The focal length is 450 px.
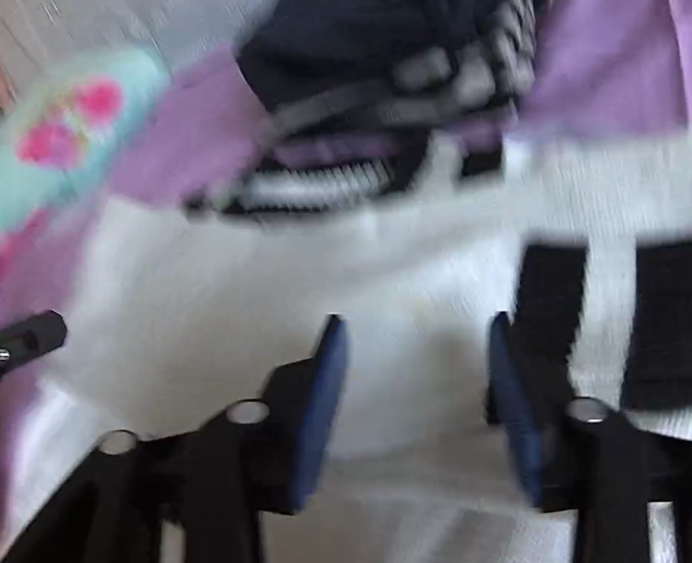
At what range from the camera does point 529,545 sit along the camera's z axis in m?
0.098

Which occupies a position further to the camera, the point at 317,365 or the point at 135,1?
the point at 135,1

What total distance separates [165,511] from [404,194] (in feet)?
0.586

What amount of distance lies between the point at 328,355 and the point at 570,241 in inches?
3.50

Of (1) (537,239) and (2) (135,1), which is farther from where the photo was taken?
(2) (135,1)

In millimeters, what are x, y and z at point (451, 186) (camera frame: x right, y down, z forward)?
(49, -44, 202)

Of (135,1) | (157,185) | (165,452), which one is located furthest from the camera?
(135,1)

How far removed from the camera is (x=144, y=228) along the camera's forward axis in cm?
28.3

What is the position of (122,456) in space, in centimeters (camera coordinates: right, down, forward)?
(-4.2, 3.4, 7.3)

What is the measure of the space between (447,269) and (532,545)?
3.76 inches

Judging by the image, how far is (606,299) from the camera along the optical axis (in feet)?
0.392

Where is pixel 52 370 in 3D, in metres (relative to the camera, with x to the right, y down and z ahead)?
(-0.199, 0.067, 0.254)

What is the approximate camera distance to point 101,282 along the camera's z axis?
271 millimetres

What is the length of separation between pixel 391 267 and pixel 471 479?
0.278ft

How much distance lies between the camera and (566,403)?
81 millimetres

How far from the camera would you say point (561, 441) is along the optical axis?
2.95 inches

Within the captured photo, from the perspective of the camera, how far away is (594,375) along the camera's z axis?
0.360ft

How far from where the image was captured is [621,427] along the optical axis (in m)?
0.070

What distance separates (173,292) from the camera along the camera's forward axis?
0.237 m

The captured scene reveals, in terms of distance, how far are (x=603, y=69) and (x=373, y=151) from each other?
0.147 meters

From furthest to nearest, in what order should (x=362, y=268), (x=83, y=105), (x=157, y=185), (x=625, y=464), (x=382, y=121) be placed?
(x=83, y=105)
(x=157, y=185)
(x=382, y=121)
(x=362, y=268)
(x=625, y=464)

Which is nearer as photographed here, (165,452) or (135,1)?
(165,452)
